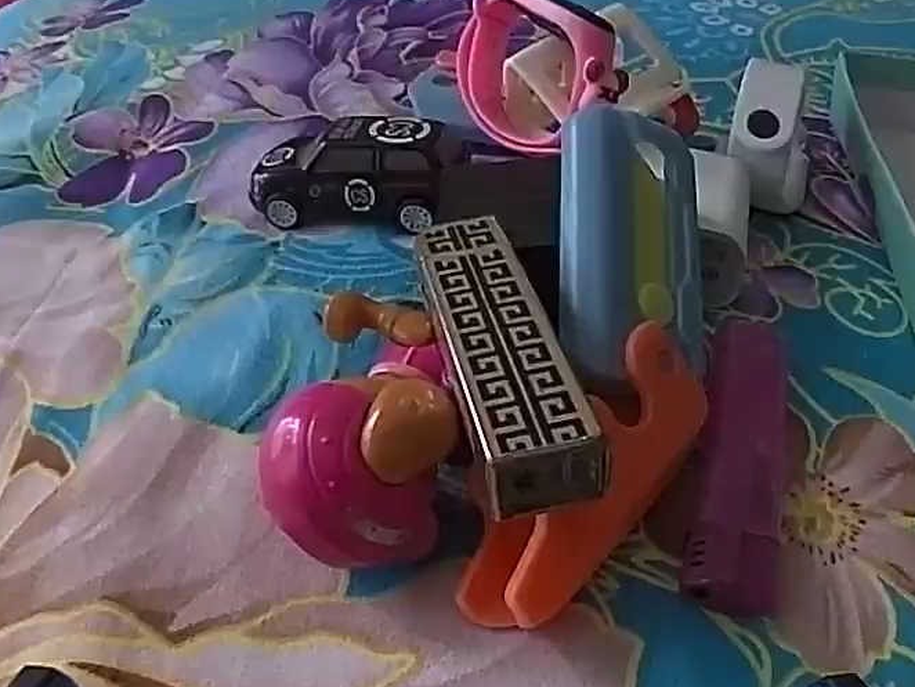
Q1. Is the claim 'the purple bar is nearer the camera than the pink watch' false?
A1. no

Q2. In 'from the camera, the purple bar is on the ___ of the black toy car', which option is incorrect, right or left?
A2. left

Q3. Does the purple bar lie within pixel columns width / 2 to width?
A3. yes

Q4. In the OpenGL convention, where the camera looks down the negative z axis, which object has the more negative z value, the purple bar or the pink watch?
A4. the pink watch

